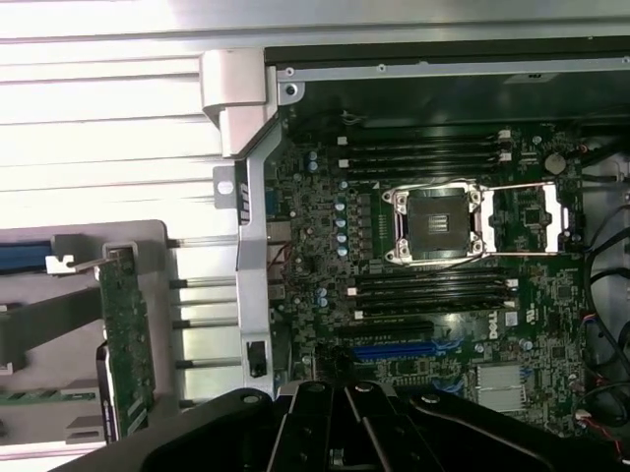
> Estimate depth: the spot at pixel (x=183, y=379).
Roughly 38.0 centimetres.
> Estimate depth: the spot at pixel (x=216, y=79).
Roughly 20.7 centimetres.
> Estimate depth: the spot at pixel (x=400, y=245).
Roughly 36.1 centimetres.
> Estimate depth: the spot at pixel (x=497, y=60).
Roughly 21.2 centimetres.
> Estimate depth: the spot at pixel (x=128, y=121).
Roughly 37.2 centimetres.
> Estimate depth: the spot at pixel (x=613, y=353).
Roughly 37.1 centimetres.
